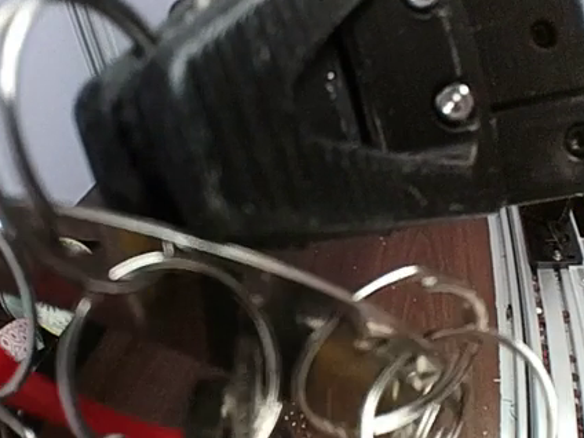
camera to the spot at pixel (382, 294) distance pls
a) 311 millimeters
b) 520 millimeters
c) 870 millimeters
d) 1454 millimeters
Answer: b
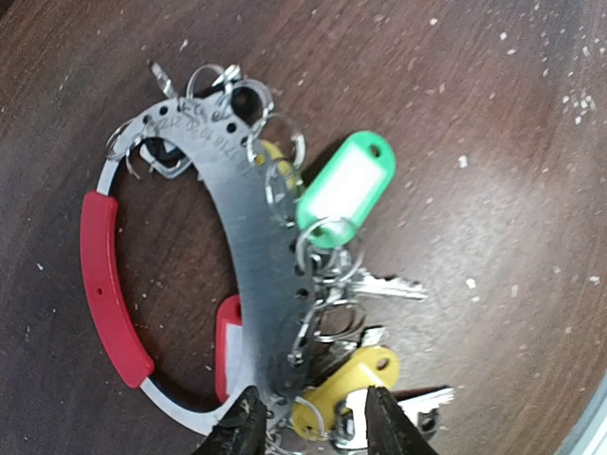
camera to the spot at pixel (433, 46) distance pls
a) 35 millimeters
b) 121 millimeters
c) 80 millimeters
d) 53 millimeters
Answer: b
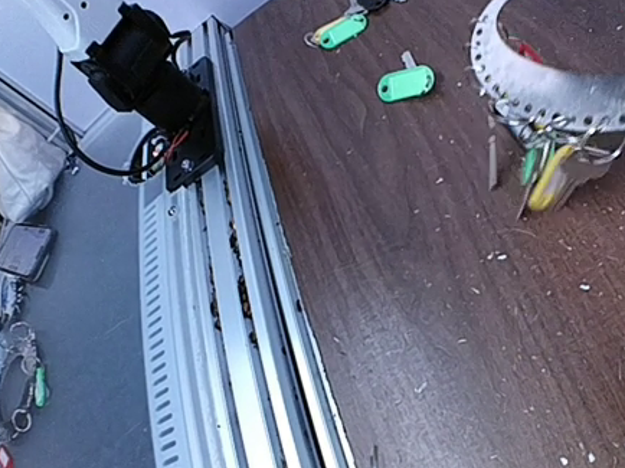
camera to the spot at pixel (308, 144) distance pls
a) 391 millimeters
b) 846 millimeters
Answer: a
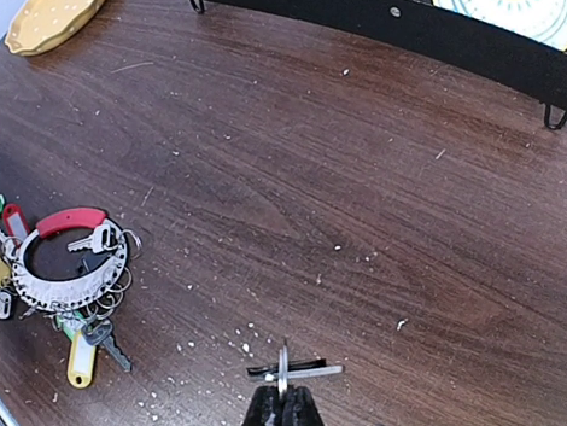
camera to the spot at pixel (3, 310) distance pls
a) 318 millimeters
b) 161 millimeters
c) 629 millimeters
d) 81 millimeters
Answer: a
